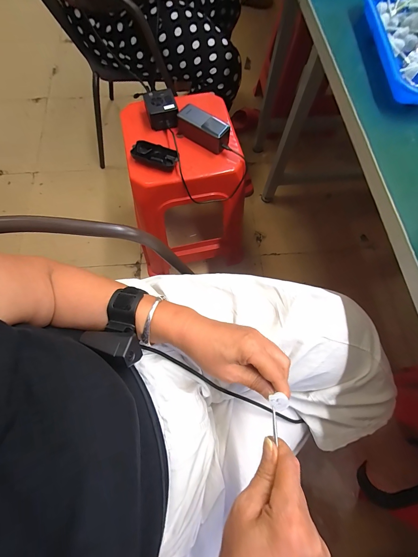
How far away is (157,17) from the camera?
746 mm

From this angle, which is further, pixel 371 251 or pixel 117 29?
pixel 371 251

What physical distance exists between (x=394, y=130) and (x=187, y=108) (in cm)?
47.8

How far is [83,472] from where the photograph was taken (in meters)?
0.175

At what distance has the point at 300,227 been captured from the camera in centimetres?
113.2

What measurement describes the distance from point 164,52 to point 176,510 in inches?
43.10

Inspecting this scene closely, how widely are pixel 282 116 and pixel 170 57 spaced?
588mm

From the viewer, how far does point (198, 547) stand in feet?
0.984

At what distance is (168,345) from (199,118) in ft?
1.811

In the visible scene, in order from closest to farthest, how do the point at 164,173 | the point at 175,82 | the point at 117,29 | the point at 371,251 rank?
the point at 164,173
the point at 117,29
the point at 175,82
the point at 371,251

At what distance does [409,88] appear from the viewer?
11.72 inches

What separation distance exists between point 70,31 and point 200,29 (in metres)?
0.416

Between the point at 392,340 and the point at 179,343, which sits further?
the point at 392,340

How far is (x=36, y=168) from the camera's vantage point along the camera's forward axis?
1.238 meters

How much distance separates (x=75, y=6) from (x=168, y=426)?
3.800 ft

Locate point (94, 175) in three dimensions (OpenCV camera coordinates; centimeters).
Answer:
(-57.5, -52.0, 124.4)

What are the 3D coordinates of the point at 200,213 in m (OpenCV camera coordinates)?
(-0.041, -0.297, 1.135)

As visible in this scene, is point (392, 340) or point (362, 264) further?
point (362, 264)

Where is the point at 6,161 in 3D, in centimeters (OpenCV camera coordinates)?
(-103.3, -59.7, 126.4)

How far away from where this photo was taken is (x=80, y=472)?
0.174 metres

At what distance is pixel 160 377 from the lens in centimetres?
31.2

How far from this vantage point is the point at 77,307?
29.3 centimetres

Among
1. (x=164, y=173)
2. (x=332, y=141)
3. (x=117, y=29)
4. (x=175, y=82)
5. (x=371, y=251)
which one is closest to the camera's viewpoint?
(x=164, y=173)
